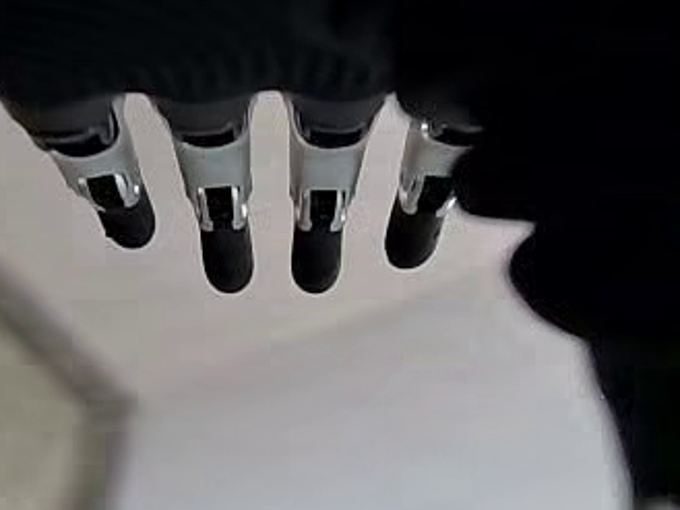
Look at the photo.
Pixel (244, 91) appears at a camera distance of eighty-two millimetres.
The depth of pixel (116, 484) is one thousand twelve millimetres.
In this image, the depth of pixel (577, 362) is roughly nine hundred forty-five millimetres.
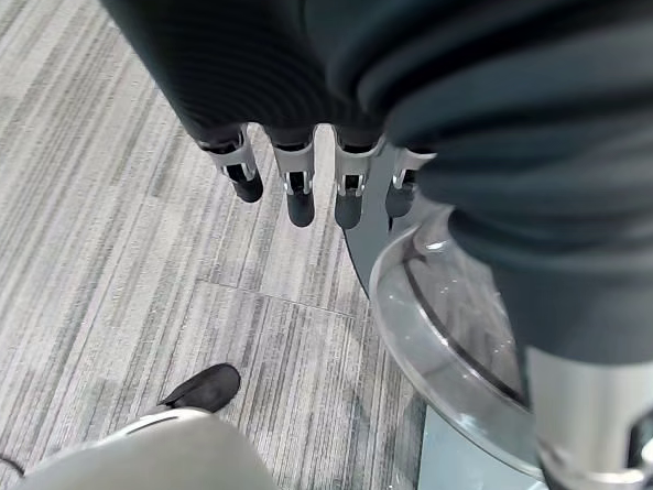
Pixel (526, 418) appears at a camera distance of two hundred eighty-six millimetres.
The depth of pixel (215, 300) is six hundred five millimetres.
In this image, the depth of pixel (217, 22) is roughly sixty-five millimetres.
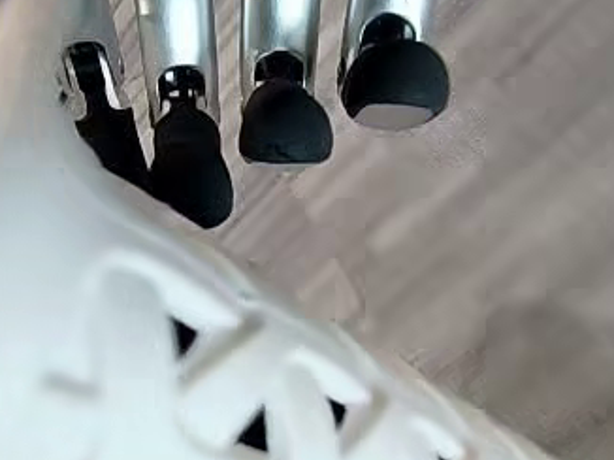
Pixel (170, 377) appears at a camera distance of fifty-seven millimetres.
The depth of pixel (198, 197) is one hundred fourteen millimetres.
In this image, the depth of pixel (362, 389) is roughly seventy-nine millimetres.
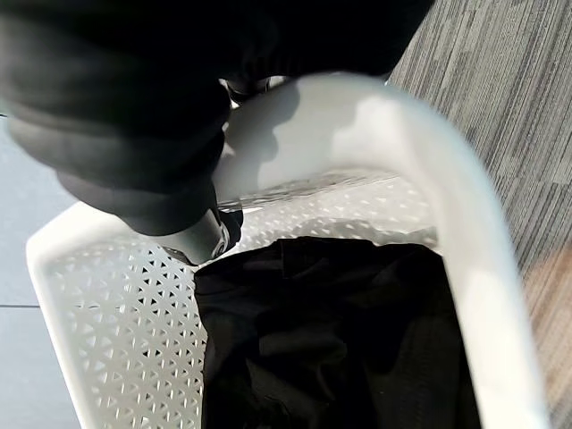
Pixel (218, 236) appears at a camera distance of ninety millimetres.
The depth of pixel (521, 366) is ninety millimetres.
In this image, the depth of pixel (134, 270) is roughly two hundred twenty-four millimetres.
